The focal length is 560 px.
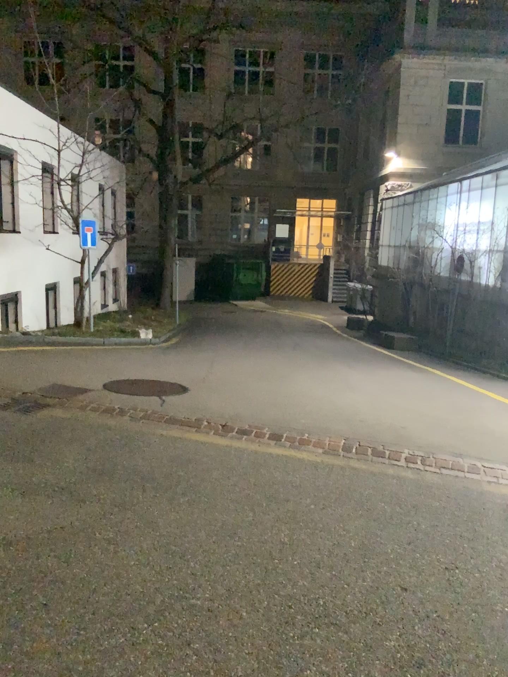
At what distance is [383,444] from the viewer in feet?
16.1

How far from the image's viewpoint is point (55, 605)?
2.54 metres

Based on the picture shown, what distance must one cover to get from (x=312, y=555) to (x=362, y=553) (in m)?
0.30

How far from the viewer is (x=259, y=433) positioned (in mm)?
4988

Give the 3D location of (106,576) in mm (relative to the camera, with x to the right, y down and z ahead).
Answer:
(-725, 1210, 2775)

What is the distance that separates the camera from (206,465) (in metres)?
4.31

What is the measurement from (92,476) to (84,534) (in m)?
0.80

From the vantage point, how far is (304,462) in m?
4.50

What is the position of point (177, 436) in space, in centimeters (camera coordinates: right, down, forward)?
(-65, 91, 487)

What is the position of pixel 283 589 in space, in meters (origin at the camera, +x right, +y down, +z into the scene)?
(0.15, 1.28, 2.78)

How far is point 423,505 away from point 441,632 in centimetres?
132

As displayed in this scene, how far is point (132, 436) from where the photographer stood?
15.6ft

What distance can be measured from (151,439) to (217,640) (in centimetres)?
250

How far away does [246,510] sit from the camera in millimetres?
3605

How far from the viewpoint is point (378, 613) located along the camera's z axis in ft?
8.71

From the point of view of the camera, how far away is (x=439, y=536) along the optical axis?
3420 mm
